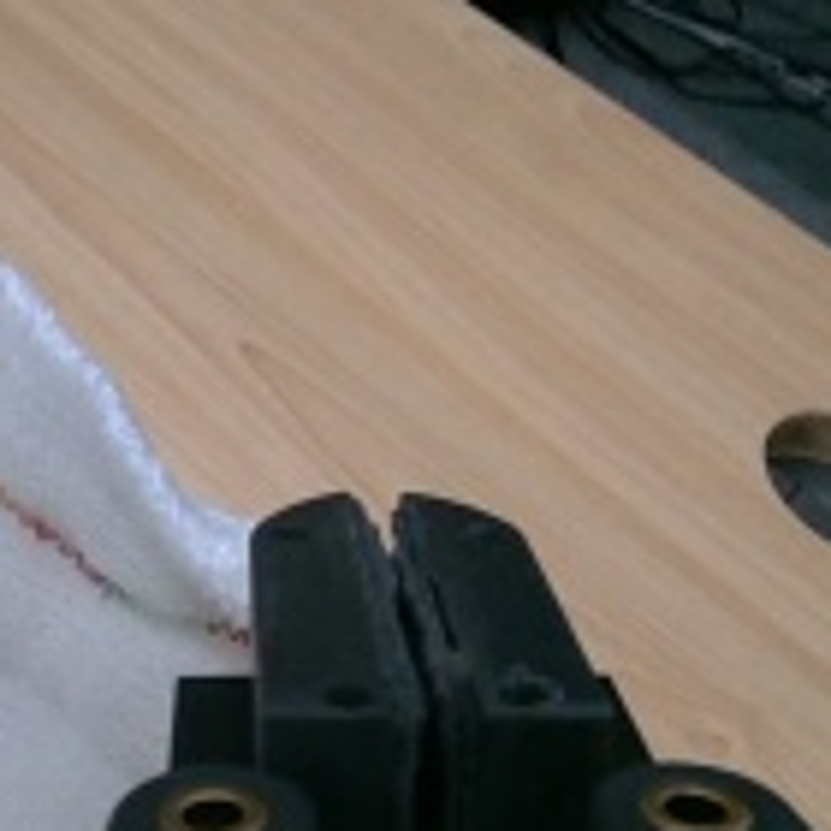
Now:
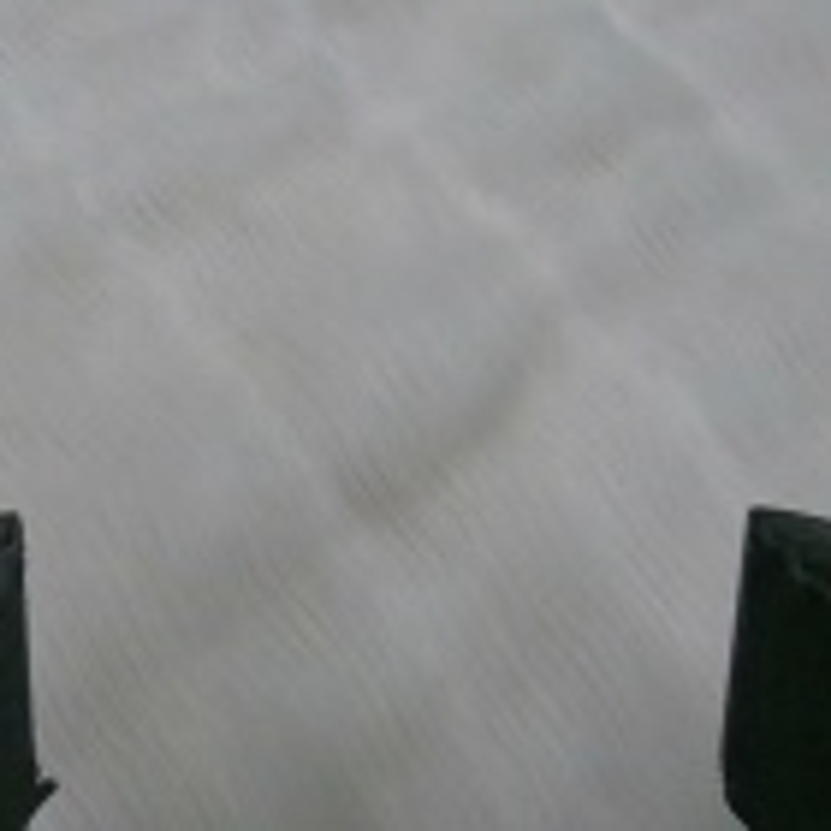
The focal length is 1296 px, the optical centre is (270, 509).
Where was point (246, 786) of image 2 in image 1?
out of view
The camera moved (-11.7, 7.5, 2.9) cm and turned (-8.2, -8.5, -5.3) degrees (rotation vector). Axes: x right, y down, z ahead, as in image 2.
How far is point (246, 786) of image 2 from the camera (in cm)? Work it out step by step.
Match in image 1: out of view, so can't triangulate
Depth by eye ≈ 14.0 cm
